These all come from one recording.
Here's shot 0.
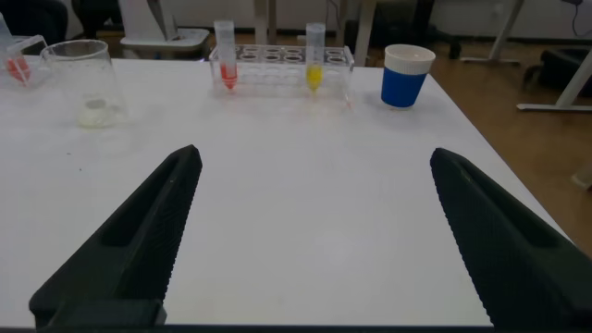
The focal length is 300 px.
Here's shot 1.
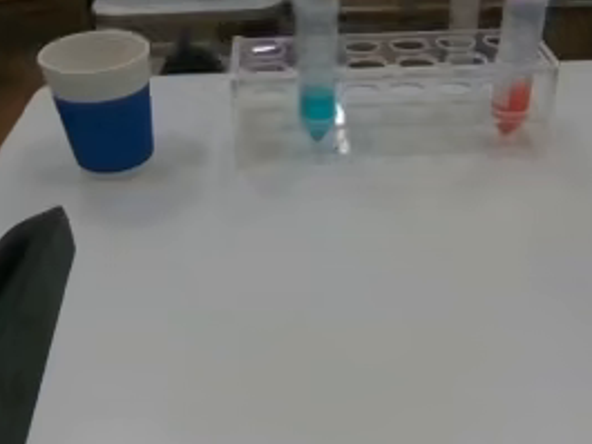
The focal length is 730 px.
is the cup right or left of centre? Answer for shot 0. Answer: right
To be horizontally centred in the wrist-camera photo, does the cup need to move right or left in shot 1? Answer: right
